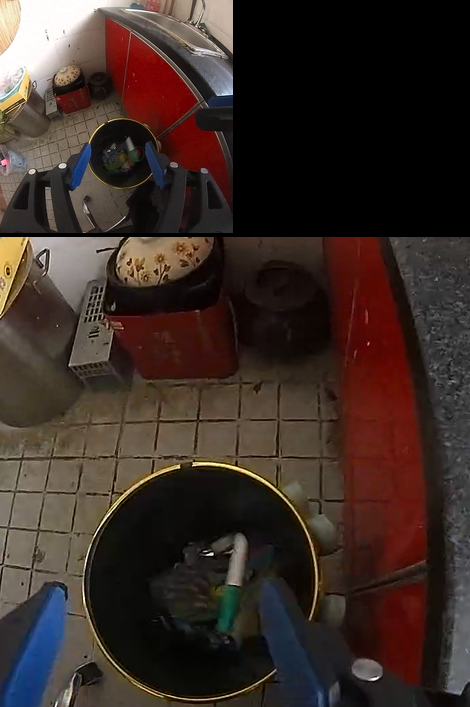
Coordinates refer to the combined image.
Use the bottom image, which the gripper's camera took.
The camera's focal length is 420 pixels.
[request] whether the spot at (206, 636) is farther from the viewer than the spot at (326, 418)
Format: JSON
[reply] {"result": false}
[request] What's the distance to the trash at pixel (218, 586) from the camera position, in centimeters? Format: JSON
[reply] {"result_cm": 55.0}
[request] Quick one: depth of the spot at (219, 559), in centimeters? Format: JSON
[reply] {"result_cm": 56.8}
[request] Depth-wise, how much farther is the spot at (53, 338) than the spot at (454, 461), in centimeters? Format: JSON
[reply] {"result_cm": 75.9}
